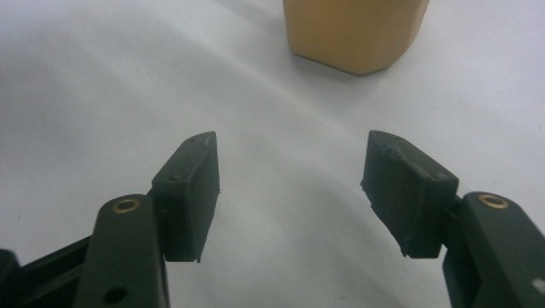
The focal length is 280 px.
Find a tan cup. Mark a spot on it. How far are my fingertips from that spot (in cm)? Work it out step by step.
Where the fingertips would meet: at (294, 170), depth ≈ 11.2 cm
Tan cup: at (355, 35), depth ≈ 12.7 cm
Forward = object depth − fingertip depth = 12.7 − 11.2 = 1.5 cm
Right of the fingertips ≈ 2.9 cm
Down from the fingertips ≈ -6.1 cm
Distance = √(forward² + right² + down²) = √(1.5² + 2.9² + (-6.1)²) = 6.9 cm
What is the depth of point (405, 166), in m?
0.075
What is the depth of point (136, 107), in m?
0.155
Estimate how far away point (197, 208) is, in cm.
7.7
